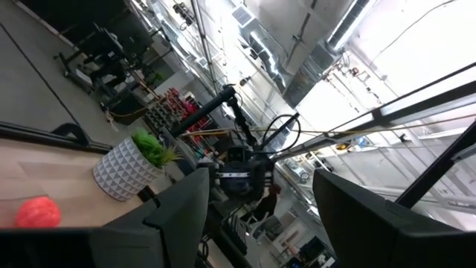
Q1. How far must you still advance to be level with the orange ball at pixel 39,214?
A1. 174 mm.

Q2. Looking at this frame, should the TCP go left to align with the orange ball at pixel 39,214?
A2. Yes.

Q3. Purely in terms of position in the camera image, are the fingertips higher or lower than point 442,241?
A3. Higher.

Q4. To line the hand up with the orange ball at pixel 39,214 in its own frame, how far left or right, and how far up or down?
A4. Left: 288 mm, down: 158 mm.

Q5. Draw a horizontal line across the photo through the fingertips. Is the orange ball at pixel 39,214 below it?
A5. Yes.

